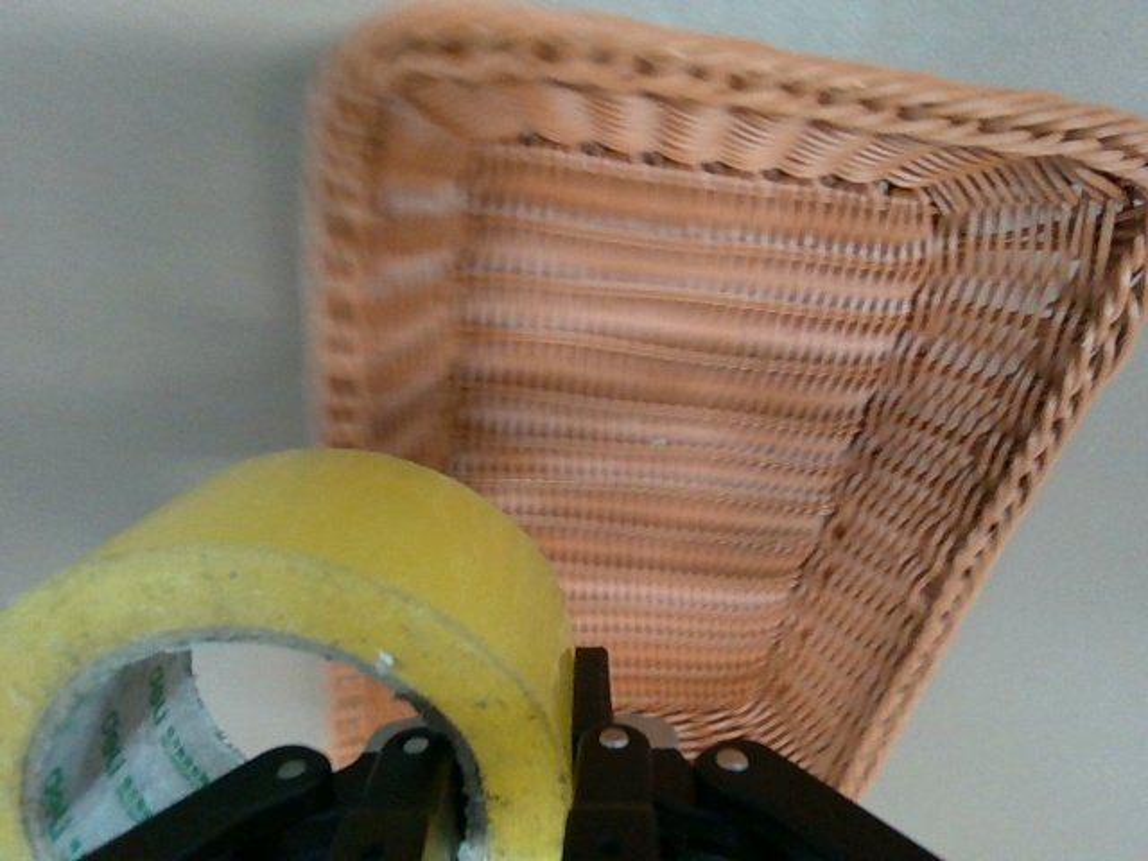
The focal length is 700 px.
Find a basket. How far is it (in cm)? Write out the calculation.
Location: (718, 126)
Opposite edges: (311, 334), (1053, 464)
Size in pixels = √((1053 − 311)² + (464 − 334)²) = 753 px
True size ≈ 24.6 cm
Depth = focal length × true size / size in pixels = 700 × 24.6 / 753 = 22.9 cm
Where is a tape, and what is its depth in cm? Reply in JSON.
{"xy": [325, 574], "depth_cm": 10.2}
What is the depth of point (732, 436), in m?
0.286
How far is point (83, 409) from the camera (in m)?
0.264
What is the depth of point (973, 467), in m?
0.252
